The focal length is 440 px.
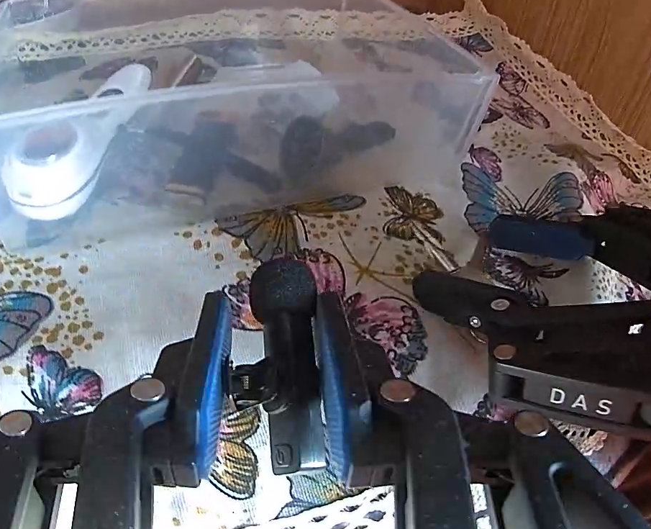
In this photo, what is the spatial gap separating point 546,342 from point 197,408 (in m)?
0.105

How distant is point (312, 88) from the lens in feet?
0.537

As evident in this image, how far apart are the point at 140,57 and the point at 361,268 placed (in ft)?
0.787

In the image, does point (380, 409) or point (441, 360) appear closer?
point (380, 409)

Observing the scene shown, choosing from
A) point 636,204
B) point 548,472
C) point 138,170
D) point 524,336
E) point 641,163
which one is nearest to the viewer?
point 548,472

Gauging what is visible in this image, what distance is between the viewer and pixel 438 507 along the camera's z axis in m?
0.056

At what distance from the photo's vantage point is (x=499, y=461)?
72 mm

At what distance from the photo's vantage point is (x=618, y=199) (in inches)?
10.96

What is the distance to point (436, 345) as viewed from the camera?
181mm

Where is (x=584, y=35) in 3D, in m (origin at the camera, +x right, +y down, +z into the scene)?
(0.246, -0.194, 0.313)

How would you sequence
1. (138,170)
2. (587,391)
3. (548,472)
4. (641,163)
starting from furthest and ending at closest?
(641,163)
(138,170)
(587,391)
(548,472)

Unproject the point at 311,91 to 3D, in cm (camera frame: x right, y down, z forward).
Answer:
(-0.5, -6.8, 16.5)

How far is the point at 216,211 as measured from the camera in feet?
0.646

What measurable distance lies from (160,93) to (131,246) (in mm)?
73

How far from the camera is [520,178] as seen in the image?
0.275 m

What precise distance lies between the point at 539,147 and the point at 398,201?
134 millimetres

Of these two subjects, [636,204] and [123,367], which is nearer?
[123,367]

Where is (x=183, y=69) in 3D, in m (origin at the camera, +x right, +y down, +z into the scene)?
(-0.102, -0.141, 0.287)

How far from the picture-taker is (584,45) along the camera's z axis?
1.042ft

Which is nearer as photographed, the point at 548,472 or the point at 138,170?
the point at 548,472

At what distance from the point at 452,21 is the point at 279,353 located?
446 mm

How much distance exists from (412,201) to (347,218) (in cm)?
4.6

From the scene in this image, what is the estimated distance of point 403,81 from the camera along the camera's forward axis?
0.598 ft
